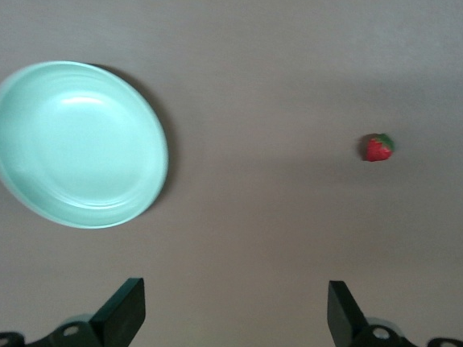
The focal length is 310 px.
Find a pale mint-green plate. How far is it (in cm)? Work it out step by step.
Location: (82, 148)
Endpoints: (82, 64), (82, 227)
Span in pixels = 227 - 64 = 163 px
True span ≈ 19.7 cm
Depth = focal length · true span / span in pixels = 310 · 19.7 / 163 = 37.5 cm
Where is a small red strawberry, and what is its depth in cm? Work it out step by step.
Location: (379, 148)
Endpoints: (367, 147), (394, 147)
Span in pixels = 394 - 367 = 27 px
True span ≈ 3.0 cm
Depth = focal length · true span / span in pixels = 310 · 3.0 / 27 = 34.4 cm
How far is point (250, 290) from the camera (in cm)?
46.3
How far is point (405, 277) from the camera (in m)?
0.467
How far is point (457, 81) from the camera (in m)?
0.372
